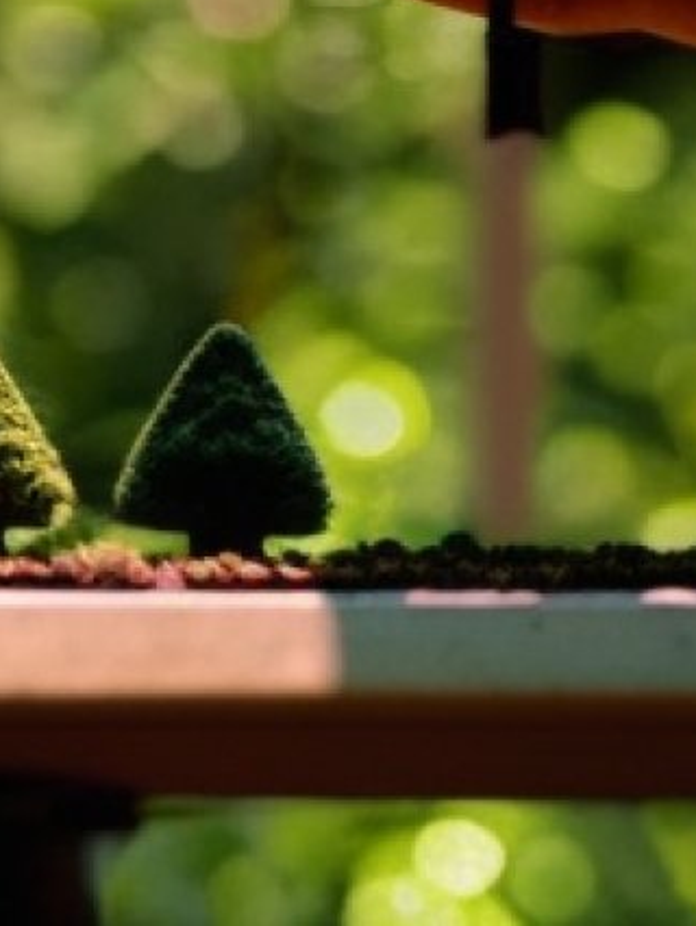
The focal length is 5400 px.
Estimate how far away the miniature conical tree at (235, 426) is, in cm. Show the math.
Edges: (222, 324), (222, 554)
True span ≈ 4.6 cm
Span in pixels = 554 - 324 = 230 px
Depth = focal length * true span / span in pixels = 5400 * 4.6 / 230 = 108.0 cm
